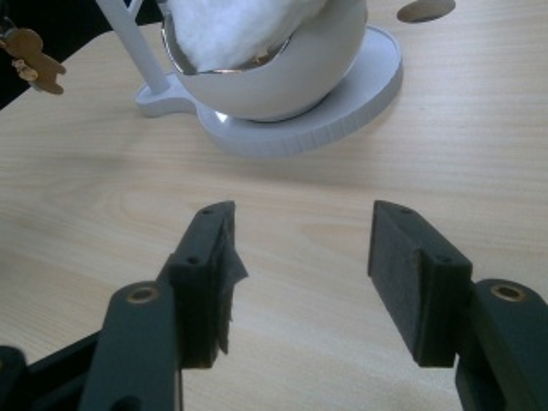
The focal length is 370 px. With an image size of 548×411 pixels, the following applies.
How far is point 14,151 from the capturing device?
0.419 meters

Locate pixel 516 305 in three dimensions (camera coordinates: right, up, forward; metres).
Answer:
(0.043, -0.018, 0.066)

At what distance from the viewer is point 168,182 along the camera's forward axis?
0.283m

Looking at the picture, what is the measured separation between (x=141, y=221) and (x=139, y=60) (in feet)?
0.556

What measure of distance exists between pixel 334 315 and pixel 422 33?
0.253m

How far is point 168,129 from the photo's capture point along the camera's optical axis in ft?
1.107

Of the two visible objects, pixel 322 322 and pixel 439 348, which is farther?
pixel 322 322

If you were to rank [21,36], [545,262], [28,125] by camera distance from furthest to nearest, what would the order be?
[28,125] > [21,36] > [545,262]

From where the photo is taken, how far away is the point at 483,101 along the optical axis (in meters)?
0.230

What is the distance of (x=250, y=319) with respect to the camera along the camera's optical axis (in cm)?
18.4

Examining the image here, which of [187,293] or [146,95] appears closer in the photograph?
[187,293]

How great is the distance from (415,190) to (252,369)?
0.124 m

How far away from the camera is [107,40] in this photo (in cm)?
58.8

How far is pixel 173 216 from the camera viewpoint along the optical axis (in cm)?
25.5

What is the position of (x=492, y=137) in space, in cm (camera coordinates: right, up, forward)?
(12.3, 3.8, 21.0)

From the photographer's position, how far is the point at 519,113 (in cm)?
21.5

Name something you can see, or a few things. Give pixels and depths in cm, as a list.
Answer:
- white bowl-shaped holder [302,72]: 21.2 cm

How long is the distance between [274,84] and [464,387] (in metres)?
0.181
